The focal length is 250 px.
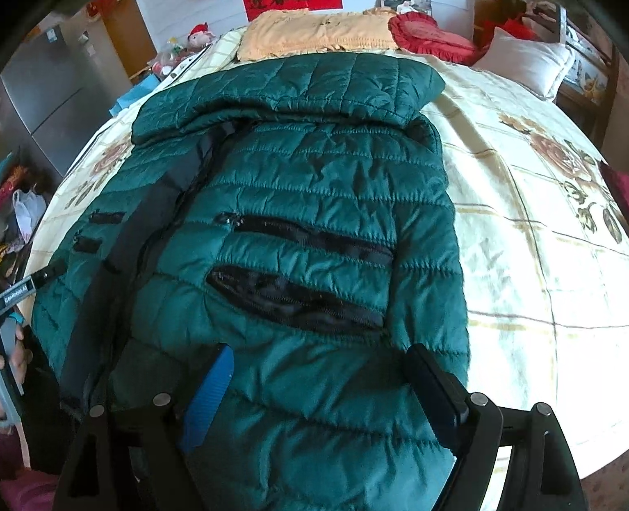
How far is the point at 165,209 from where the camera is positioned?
0.192m

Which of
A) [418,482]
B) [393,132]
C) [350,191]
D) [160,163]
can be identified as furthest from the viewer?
[160,163]

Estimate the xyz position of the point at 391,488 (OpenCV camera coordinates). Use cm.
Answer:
(3.4, 9.9, 7.0)

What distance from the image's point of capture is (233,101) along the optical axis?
0.237 m

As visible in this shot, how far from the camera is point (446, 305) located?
0.395ft

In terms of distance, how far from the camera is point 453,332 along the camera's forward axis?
11.2 centimetres

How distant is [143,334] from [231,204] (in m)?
0.112

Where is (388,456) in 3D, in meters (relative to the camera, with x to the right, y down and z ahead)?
(0.032, 0.086, 0.080)

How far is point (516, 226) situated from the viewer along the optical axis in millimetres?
170

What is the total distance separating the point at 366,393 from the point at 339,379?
0.048 feet

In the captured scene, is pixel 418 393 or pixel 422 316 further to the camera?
pixel 422 316

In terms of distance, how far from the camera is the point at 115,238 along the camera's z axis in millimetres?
183

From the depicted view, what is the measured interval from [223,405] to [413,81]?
1.149ft

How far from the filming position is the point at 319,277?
142mm

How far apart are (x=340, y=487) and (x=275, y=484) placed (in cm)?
2.9

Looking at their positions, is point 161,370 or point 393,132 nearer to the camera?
point 161,370

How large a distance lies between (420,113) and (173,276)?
0.259 metres

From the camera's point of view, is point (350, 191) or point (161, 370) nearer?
point (161, 370)

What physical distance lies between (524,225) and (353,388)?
0.205 metres

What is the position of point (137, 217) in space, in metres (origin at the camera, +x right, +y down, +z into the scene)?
(-0.158, -0.038, 0.186)

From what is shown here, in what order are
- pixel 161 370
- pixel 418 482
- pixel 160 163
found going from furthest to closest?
pixel 160 163
pixel 161 370
pixel 418 482

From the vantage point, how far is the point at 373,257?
14.5 centimetres

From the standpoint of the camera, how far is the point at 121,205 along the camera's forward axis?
22.9 centimetres
